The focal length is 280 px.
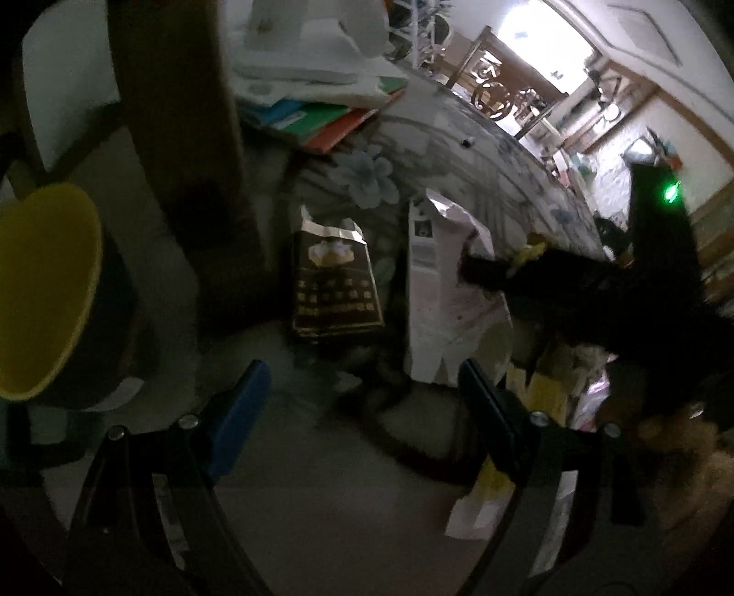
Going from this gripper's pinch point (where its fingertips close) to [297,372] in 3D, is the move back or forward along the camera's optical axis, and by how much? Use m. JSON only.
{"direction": "forward", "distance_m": 0.025}

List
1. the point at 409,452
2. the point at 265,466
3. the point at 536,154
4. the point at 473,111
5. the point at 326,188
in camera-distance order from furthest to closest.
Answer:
1. the point at 536,154
2. the point at 473,111
3. the point at 326,188
4. the point at 409,452
5. the point at 265,466

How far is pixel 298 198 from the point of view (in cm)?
20.4

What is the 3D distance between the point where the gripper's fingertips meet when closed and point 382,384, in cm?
5.3

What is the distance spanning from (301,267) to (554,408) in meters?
0.227

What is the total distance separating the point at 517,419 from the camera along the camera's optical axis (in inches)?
2.95

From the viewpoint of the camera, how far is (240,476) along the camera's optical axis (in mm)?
117

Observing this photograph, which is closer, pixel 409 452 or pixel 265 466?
pixel 265 466

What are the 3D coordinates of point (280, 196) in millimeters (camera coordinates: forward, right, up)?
(197, -64, 68)

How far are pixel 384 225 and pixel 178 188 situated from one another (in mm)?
175

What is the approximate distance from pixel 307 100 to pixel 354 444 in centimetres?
28.0

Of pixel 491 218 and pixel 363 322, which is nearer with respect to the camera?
pixel 363 322

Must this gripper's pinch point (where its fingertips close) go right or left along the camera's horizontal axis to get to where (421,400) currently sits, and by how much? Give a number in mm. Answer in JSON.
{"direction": "right", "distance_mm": 39}

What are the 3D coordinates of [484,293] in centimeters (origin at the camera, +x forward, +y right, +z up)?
(17.8, 8.0, -0.4)

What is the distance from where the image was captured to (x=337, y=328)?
15.1 centimetres

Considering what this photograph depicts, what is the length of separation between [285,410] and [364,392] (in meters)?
0.051

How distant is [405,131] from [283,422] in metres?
0.332

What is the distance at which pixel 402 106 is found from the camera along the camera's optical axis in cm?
34.2

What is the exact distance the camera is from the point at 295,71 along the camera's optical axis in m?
0.202

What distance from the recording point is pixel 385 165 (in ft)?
0.858

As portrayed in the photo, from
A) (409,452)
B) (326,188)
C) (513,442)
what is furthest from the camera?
(326,188)

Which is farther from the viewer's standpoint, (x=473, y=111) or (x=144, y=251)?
(x=473, y=111)

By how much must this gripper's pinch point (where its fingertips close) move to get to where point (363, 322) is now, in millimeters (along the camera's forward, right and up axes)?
(24, -1, 16)

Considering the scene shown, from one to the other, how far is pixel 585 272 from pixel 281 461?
17.9 cm

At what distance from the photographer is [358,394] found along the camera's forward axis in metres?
0.165

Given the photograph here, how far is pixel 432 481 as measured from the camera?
158mm

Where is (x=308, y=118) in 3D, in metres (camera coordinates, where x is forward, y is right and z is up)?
(0.220, -0.052, 0.153)
